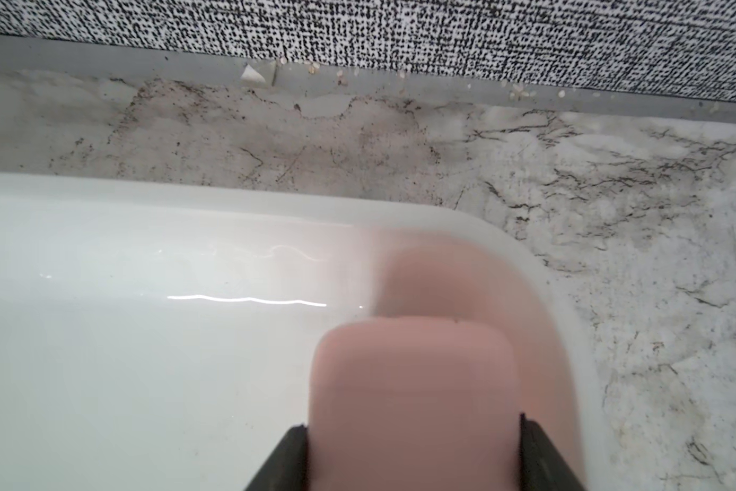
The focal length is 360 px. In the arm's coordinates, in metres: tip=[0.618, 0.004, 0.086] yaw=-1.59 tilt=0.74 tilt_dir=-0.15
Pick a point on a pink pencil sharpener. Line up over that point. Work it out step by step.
Pink pencil sharpener: pixel (413, 369)
Spot straight below the gripper: (409, 451)
Gap right in the image ≈ -0.002 m
Gap up in the image ≈ 0.020 m
Image right, in the arm's axes = (cos(yaw), sin(yaw)) = (cos(-1.59), sin(-1.59)) = (-0.019, -1.000)
Image up, in the arm's axes = (-sin(yaw), cos(yaw)) = (1.000, -0.019)
Move = gap right * image right + gap up * image up = -0.002 * (-0.019, -1.000) + 0.020 * (1.000, -0.019) = (0.020, 0.002) m
Goal = tip + move = (0.618, 0.004) + (0.020, 0.002) = (0.638, 0.006) m
Distance to move = sqrt(0.020^2 + 0.002^2) = 0.02010 m
Lined up before moving (within 0.02 m)? 0.02010 >= 0.02, so no
